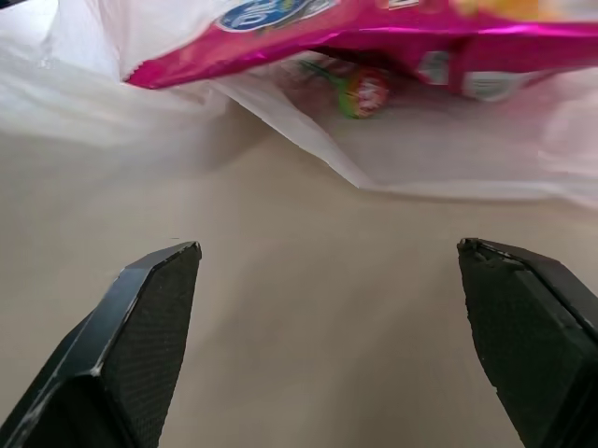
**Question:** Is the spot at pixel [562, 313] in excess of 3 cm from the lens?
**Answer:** yes

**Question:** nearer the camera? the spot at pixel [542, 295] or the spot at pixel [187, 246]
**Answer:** spot at pixel [542, 295]

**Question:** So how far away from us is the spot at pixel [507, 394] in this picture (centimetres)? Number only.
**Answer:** 7.2

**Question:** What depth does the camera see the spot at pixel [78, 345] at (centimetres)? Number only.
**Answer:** 5.8

